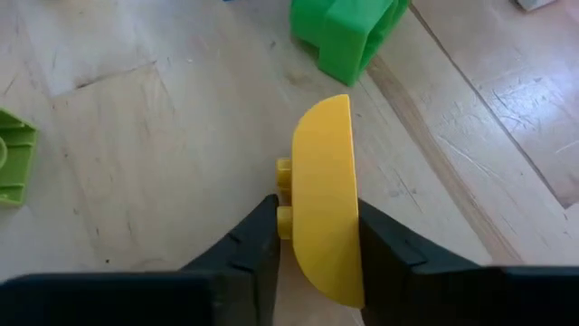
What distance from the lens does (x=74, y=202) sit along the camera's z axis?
4.33 inches

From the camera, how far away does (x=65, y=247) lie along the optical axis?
0.344ft

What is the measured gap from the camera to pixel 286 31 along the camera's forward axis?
0.473 feet

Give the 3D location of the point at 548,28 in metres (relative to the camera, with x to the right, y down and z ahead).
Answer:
(0.143, -0.073, 0.161)

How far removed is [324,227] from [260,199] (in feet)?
0.132

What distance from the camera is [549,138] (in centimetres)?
13.9

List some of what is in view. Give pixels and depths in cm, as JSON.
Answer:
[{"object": "small yellow brick", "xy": [323, 195], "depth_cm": 8.6}]

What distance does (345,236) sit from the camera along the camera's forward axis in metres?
0.082

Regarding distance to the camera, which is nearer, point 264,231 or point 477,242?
point 264,231

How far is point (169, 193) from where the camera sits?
4.51 inches

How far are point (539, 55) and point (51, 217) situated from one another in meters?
0.238

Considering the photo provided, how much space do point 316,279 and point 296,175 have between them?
30mm

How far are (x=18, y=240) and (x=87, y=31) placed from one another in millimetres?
92

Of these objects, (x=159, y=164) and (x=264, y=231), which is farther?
(x=159, y=164)

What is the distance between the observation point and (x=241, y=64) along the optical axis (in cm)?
13.6

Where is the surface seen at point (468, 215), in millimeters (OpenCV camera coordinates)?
(75, 23, 123)

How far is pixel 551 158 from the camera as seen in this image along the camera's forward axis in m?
0.136
